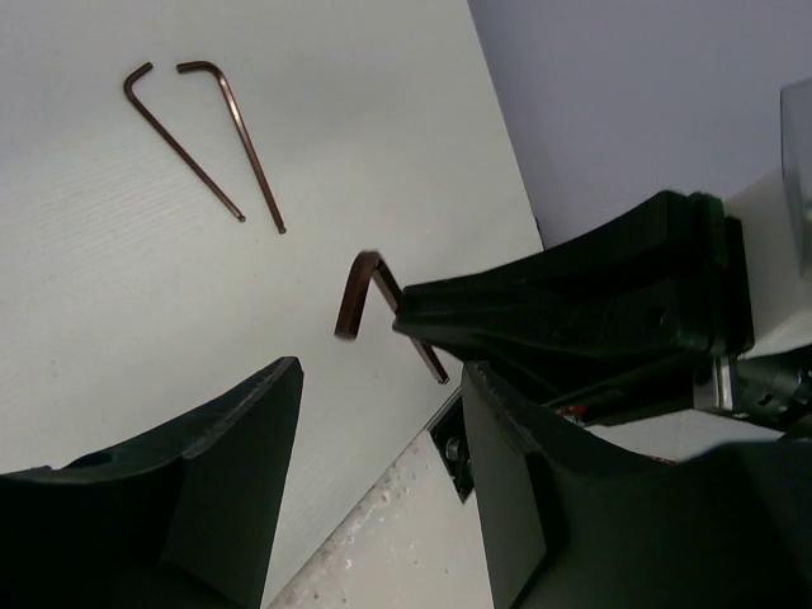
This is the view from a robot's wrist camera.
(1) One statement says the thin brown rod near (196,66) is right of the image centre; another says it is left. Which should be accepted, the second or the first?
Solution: the second
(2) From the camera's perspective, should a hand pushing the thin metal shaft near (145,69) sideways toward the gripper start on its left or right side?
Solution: left
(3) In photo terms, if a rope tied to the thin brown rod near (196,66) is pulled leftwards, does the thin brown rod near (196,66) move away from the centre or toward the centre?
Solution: away from the centre
